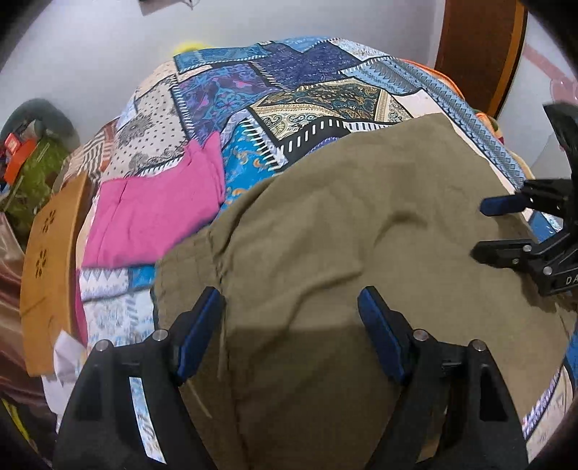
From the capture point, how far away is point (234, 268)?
0.12m

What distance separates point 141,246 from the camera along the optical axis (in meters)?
0.23

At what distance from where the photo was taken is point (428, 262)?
125 mm

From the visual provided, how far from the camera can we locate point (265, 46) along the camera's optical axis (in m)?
0.48

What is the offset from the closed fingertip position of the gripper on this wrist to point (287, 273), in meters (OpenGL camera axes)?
(-0.001, 0.014, 0.017)

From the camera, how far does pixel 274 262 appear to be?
11.6cm

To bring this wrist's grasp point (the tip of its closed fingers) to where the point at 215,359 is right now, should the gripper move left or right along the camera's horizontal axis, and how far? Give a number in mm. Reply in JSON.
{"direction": "left", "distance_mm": 37}

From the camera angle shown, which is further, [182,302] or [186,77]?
[186,77]

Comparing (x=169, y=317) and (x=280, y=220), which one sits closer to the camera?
(x=169, y=317)

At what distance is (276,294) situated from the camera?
10.8 centimetres

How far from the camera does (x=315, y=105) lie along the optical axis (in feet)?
0.77

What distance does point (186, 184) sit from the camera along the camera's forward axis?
0.837 ft

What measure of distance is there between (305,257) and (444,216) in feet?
0.39

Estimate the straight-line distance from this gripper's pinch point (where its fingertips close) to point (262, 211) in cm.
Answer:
5.2

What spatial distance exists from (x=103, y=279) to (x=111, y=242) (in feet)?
0.17

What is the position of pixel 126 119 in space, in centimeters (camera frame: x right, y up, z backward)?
(-39.8, 27.7, -37.6)

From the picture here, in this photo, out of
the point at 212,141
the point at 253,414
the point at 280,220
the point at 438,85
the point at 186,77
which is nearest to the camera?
the point at 253,414

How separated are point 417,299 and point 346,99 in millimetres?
263

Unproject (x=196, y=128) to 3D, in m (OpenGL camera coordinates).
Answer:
(-0.181, 0.202, -0.368)

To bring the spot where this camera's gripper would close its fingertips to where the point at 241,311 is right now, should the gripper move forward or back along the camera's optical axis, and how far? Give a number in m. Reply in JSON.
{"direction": "back", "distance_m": 0.026}

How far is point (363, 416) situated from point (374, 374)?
0.078ft

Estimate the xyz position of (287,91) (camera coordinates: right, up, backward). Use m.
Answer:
(-0.004, 0.202, -0.271)

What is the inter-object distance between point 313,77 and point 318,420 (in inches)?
18.90

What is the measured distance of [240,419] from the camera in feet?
0.26

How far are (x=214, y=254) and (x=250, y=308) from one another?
4.0cm

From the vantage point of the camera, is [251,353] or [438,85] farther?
[438,85]

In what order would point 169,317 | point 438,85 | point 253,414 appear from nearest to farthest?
point 253,414, point 169,317, point 438,85
